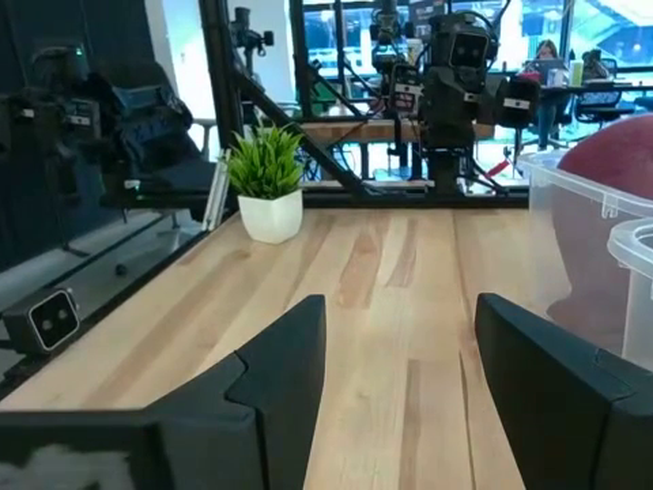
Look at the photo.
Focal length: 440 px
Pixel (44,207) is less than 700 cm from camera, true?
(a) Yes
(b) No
a
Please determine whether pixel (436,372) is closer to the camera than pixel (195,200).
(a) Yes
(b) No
a
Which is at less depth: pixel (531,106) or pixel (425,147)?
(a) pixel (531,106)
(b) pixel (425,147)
a
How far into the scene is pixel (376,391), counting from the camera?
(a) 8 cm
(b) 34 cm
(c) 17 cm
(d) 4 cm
b
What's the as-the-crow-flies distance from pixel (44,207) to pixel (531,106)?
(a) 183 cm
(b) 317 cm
b
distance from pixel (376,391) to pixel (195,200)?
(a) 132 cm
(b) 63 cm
b
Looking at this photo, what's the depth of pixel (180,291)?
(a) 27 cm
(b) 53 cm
b
